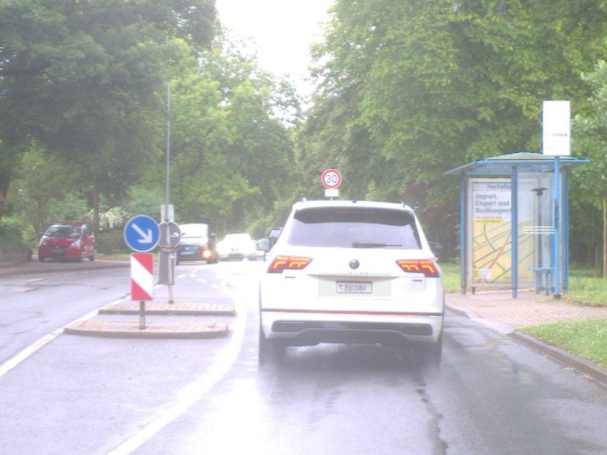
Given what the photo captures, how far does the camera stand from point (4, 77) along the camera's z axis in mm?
69936

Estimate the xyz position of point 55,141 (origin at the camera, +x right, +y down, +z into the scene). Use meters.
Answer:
(-9.77, -3.38, 77.45)

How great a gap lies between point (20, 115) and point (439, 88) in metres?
24.4

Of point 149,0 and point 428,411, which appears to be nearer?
point 428,411

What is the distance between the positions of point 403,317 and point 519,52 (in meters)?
31.2

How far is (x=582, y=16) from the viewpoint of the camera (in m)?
26.3

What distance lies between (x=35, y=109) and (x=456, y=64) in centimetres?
2482

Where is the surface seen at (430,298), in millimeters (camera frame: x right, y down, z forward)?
(1177, 656, 18113)

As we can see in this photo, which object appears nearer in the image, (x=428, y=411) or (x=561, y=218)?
(x=428, y=411)

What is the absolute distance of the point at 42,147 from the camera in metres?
75.5

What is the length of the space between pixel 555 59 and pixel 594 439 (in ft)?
115

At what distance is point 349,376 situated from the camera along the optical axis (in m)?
18.1

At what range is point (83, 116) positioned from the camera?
223 feet

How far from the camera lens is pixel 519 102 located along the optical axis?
47879 mm

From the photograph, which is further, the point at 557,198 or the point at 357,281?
the point at 557,198

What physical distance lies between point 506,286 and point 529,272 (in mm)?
2439

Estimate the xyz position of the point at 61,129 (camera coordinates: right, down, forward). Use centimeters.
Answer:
(-924, -373, 7541)

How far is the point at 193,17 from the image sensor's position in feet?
225

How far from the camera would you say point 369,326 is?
58.7 feet

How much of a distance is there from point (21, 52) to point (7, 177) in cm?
562

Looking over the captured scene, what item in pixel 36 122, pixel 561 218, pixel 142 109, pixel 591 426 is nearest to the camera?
pixel 591 426

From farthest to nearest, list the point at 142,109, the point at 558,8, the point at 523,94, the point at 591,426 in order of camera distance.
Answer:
the point at 142,109 → the point at 523,94 → the point at 558,8 → the point at 591,426

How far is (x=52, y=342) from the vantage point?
21907 mm
